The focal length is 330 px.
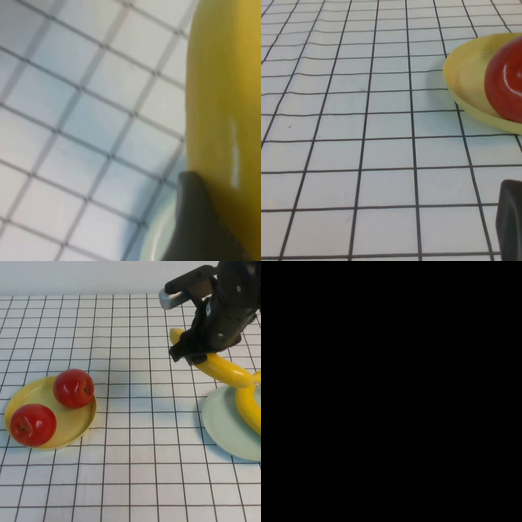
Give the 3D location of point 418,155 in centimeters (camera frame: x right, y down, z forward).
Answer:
(2.4, 2.2, 28.8)

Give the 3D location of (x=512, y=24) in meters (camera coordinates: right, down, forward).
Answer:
(0.172, -0.151, 0.472)

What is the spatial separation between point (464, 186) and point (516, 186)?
158 mm

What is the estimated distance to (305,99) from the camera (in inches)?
14.31

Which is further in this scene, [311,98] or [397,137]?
[311,98]

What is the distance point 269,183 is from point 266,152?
1.52 inches

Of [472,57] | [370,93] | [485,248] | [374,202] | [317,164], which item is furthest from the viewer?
[472,57]

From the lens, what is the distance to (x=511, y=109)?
27.5 centimetres

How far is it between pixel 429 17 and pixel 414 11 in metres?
0.03

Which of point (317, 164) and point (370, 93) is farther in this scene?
point (370, 93)

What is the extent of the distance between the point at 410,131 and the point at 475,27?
0.24 m

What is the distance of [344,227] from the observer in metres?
0.24

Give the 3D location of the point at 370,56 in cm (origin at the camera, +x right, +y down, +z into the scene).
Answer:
(-2.8, -9.6, 42.6)

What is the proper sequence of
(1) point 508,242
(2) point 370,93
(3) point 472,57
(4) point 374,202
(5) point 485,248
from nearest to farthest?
1. (1) point 508,242
2. (5) point 485,248
3. (4) point 374,202
4. (2) point 370,93
5. (3) point 472,57

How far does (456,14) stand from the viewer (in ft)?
1.66

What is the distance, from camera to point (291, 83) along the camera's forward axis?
1.278ft

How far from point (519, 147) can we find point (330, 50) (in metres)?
0.28

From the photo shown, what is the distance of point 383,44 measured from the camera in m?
0.45

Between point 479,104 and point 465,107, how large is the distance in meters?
0.03

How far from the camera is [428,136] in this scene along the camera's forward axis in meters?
0.31

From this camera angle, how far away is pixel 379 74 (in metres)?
0.39

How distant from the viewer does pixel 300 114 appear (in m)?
0.34

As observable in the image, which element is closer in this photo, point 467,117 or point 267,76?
point 467,117
